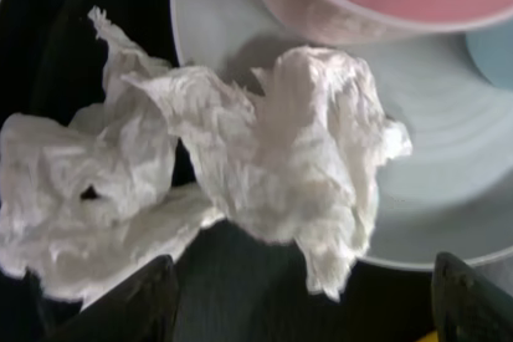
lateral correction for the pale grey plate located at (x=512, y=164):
Right.
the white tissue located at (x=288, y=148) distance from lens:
11.2 centimeters.
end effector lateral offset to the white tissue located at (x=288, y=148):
Left by 0.5 centimeters.
